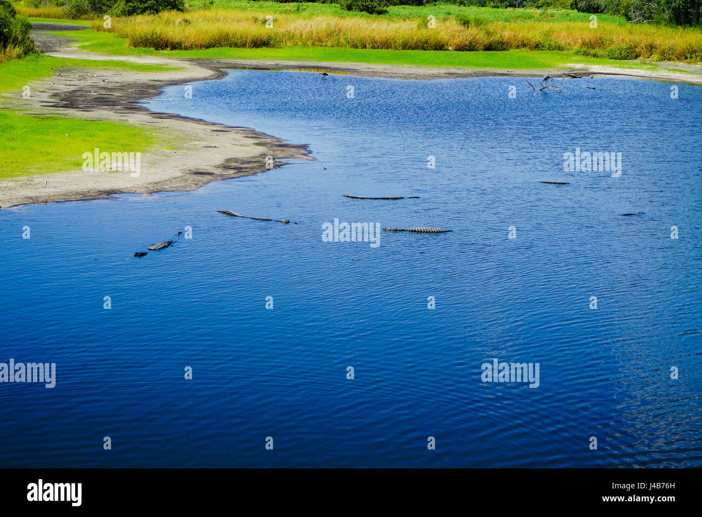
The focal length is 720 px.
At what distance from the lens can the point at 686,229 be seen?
1510cm

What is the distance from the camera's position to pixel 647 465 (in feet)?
22.6

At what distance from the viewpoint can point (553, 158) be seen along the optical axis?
2209cm

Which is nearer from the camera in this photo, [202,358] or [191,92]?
[202,358]

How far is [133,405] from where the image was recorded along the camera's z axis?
7.71m

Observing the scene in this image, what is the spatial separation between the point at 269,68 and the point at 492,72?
48.4ft

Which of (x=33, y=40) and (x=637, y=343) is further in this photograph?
(x=33, y=40)

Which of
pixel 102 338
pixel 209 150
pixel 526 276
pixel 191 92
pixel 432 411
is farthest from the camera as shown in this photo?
pixel 191 92

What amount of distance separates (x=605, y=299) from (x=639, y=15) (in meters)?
65.6

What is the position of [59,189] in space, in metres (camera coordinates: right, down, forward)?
(-6.70, -1.58, 16.50)

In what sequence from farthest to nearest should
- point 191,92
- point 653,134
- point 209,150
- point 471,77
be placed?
point 471,77
point 191,92
point 653,134
point 209,150

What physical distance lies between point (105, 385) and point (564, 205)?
1187 cm

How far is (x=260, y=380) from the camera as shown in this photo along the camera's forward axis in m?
8.32

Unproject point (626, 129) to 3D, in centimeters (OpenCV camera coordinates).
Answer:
(1044, -487, 2717)

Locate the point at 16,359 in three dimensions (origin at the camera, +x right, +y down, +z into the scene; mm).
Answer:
(-4044, 1221, 8672)

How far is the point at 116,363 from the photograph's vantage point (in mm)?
8648

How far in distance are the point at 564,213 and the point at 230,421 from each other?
10.8 metres

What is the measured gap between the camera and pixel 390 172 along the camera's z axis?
19469mm

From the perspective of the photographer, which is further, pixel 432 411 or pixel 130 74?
pixel 130 74

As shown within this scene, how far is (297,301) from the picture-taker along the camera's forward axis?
10734mm

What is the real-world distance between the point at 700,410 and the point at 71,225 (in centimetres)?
1137

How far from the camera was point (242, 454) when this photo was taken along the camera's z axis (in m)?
6.86

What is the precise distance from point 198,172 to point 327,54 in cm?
3704
